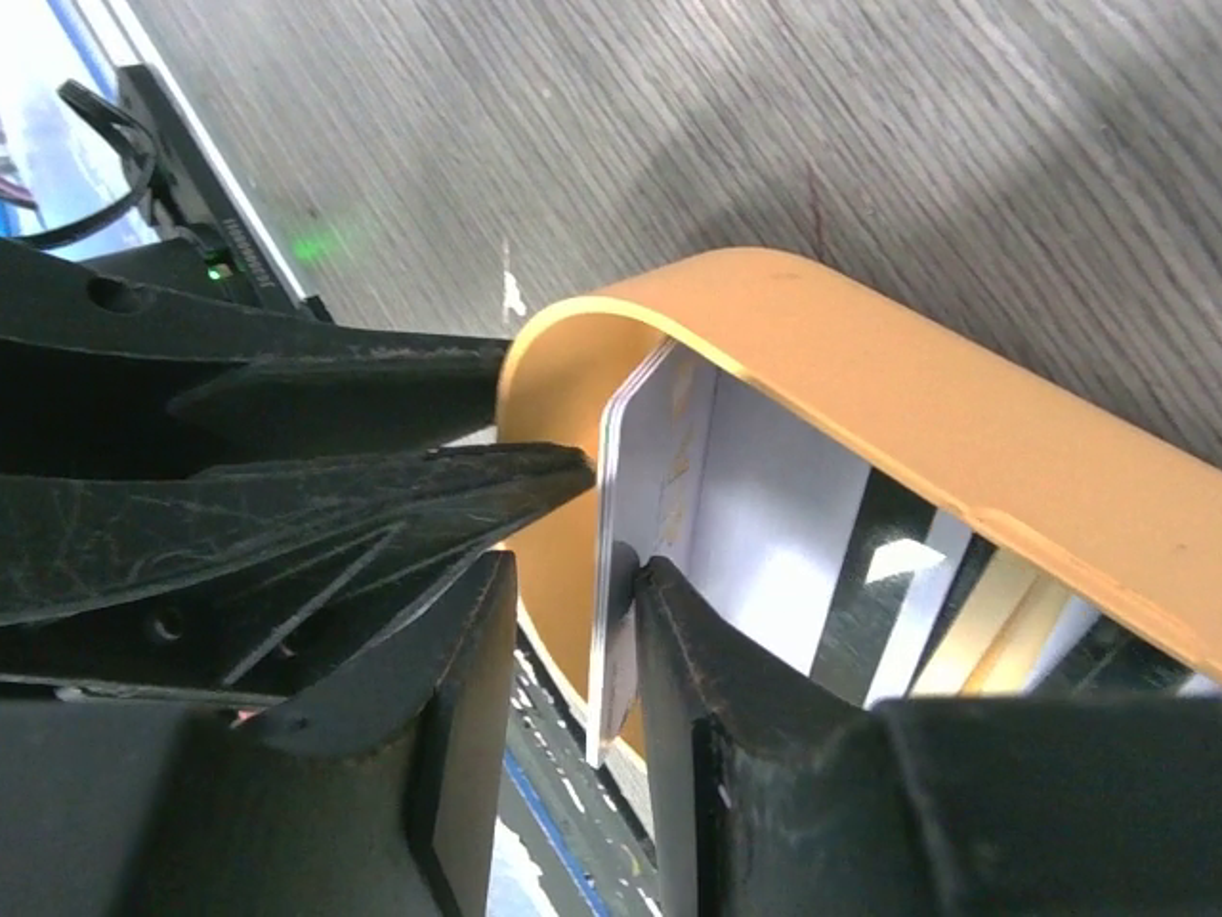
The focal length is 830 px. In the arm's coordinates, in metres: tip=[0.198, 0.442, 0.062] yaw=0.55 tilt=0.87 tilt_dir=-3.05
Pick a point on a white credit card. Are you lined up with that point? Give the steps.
White credit card: pixel (655, 415)
Where the gripper would land if it went straight down: (686, 503)
Gap right in the picture ≈ 0.007 m, ignoring height (the point only appears left of the landing spot because of the viewpoint)
Gap up in the picture ≈ 0.029 m
Picture right, in the arm's axes = (cos(yaw), sin(yaw)) = (cos(0.55), sin(0.55)) = (0.853, 0.523)
Picture up, in the arm's axes = (-sin(yaw), cos(yaw)) = (-0.523, 0.853)
Move = gap right × picture right + gap up × picture up = 0.007 × (0.853, 0.523) + 0.029 × (-0.523, 0.853) = (-0.009, 0.028) m
Goal = tip + move = (0.198, 0.442) + (-0.009, 0.028) = (0.189, 0.470) m
Length of the move = √((-0.009)² + 0.028²) = 0.029 m
Lined up (within 0.02 m)? 0.029 ≥ 0.02, so no
